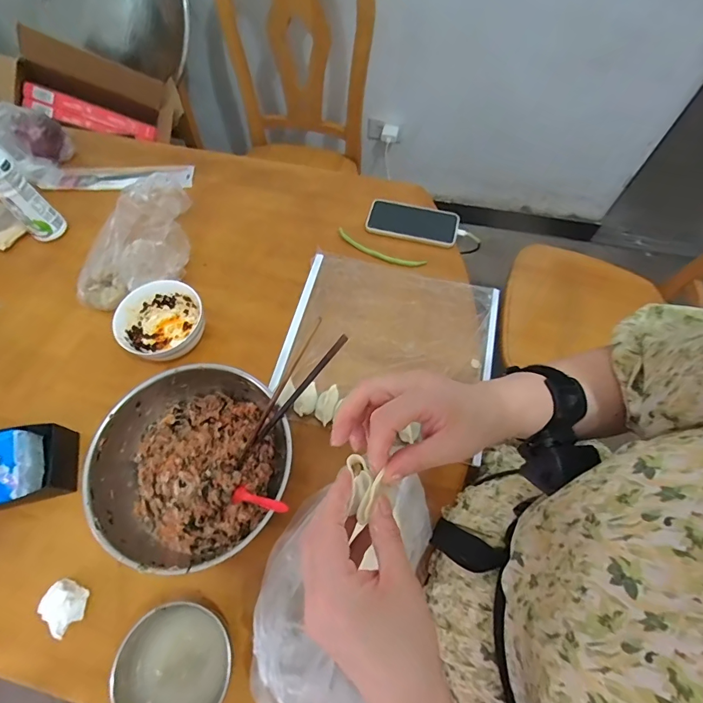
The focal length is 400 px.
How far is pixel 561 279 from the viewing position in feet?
3.779

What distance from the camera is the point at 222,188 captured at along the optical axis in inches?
30.76

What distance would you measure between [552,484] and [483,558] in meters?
0.113

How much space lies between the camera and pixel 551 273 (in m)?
1.142

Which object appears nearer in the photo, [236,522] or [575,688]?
[575,688]

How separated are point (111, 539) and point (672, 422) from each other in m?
0.533

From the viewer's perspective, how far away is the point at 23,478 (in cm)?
50.1

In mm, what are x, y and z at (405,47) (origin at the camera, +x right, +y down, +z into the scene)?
(153, -857, 1135)

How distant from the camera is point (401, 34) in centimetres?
109.4

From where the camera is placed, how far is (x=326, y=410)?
555 mm

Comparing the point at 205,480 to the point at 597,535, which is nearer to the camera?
the point at 597,535

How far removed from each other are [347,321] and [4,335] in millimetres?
547

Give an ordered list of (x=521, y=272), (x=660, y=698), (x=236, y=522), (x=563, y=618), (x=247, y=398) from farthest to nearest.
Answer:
(x=521, y=272), (x=247, y=398), (x=236, y=522), (x=563, y=618), (x=660, y=698)

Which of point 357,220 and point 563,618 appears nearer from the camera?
point 563,618

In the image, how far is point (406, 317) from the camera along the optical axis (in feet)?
2.125

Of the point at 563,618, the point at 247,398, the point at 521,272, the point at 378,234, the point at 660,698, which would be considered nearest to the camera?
the point at 660,698

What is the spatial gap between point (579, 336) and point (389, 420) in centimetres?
105.7

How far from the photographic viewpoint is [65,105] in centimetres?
97.6

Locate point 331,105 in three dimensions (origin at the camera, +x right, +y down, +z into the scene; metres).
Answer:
(-0.061, -0.746, 1.221)

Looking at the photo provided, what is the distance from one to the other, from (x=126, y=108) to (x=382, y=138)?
81.6 cm

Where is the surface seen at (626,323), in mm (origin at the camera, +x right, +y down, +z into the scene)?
(246, -25, 360)

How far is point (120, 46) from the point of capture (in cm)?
102.0

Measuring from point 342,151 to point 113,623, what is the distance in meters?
1.345
